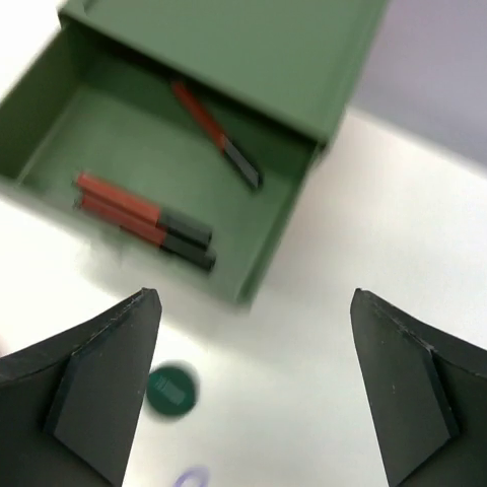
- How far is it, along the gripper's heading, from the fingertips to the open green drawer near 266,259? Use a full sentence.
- The open green drawer near 266,259 lies ahead of the gripper tips, along the gripper axis, by 8.9 cm.
